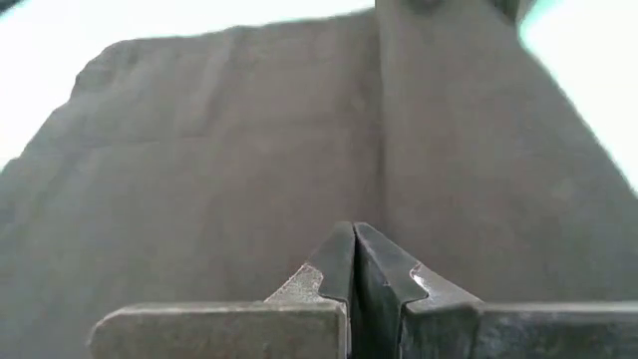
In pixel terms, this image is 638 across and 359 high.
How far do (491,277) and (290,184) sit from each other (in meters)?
0.10

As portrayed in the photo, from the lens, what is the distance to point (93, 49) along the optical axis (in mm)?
296

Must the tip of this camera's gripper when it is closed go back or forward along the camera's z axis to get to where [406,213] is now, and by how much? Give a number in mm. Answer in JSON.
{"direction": "forward", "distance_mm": 36}

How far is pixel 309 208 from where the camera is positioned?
0.16 m

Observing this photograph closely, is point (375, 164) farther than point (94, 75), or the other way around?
point (94, 75)

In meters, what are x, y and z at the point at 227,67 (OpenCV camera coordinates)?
(-0.070, -0.085, 0.239)

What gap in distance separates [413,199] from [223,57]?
184mm

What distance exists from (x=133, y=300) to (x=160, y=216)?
0.04 metres

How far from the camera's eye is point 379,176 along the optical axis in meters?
0.16

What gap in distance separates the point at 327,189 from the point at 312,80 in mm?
90

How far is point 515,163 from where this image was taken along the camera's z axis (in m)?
0.15

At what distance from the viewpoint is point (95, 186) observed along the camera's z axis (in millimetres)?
187

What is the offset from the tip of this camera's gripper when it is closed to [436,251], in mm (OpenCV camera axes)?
(37, 10, 23)

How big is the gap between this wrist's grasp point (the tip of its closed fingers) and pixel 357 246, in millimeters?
20

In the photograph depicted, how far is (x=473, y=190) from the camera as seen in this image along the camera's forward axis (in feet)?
0.48

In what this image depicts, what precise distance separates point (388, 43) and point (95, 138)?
0.676 ft

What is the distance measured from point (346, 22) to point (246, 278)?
20.4 cm

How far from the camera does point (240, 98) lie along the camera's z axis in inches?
8.57

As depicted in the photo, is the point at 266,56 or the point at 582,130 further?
the point at 266,56

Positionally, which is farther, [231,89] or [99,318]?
[231,89]

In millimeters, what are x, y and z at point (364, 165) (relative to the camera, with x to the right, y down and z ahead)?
(22, -9, 169)

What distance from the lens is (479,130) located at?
0.551 ft

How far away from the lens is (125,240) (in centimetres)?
16.1

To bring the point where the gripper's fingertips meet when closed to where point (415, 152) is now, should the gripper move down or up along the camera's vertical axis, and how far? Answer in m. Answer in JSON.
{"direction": "up", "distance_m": 0.034}

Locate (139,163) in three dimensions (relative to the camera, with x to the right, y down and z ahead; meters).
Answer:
(-0.111, -0.012, 0.195)
